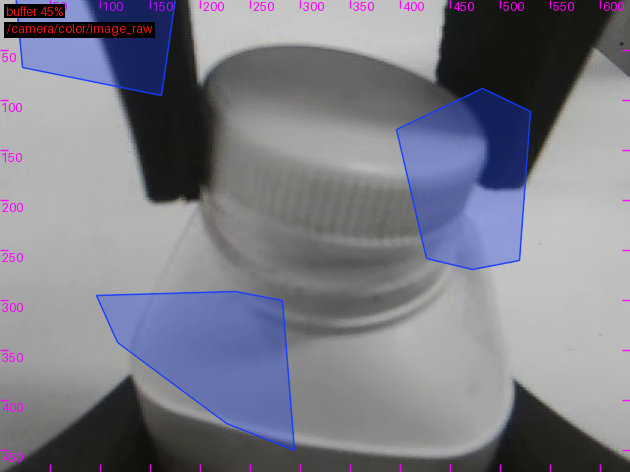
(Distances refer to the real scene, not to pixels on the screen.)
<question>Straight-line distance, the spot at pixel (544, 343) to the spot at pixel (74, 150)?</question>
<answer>I get 209mm.</answer>
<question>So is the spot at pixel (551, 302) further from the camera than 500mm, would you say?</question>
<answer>No</answer>
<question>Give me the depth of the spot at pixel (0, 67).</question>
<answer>Around 301mm.</answer>
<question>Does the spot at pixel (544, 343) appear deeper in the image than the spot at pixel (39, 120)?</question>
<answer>No</answer>
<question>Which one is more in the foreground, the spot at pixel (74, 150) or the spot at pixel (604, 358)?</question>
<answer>Looks like the spot at pixel (604, 358).</answer>
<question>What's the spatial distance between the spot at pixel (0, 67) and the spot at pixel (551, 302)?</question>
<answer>I get 302mm.</answer>
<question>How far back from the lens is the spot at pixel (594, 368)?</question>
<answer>I'd estimate 174mm.</answer>
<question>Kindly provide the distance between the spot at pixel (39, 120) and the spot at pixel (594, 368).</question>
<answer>It comes to 257mm.</answer>
